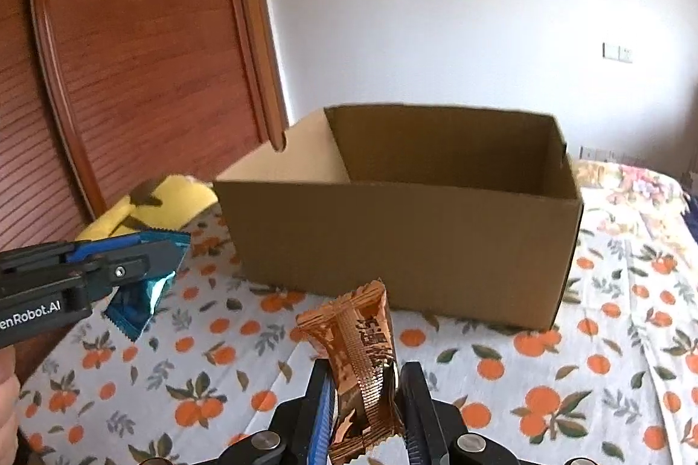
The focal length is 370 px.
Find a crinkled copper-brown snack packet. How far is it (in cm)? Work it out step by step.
Pixel: (350, 331)
Edge pixels: (338, 297), (375, 446)
Apparent size = √((375 - 338)² + (446 - 297)²) = 154 px
True size ≈ 5.0 cm
Distance from the camera = focal length × true size / apparent size = 370 × 5.0 / 154 = 12.0 cm
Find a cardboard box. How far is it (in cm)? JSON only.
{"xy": [457, 205], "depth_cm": 23.8}
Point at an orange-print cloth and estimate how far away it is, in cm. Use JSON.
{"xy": [642, 380], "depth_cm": 22.4}
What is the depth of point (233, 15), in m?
0.935
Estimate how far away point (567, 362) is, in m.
0.255
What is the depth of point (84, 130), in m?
0.605
